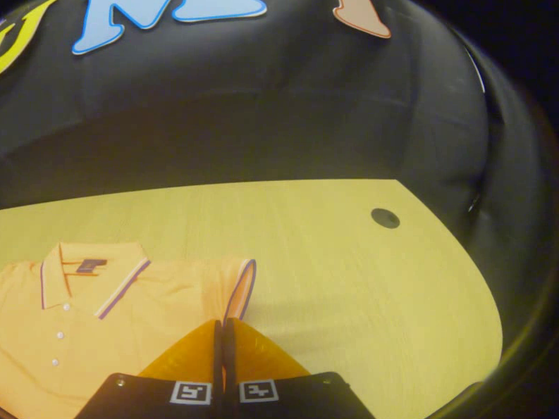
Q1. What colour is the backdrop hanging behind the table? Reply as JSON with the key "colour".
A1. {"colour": "black"}

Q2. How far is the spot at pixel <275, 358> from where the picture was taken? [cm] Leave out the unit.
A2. 8.7

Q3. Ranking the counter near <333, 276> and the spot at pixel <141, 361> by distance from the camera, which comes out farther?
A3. counter near <333, 276>

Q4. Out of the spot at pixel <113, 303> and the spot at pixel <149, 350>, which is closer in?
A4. spot at pixel <149, 350>

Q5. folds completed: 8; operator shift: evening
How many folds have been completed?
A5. 8 folds

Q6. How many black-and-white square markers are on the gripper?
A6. Two markers

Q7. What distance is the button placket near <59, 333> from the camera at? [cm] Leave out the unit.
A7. 11.4

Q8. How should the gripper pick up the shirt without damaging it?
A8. Pinch a fold of the fabric gently, keeping clear of the buttons, and lift it slowly.

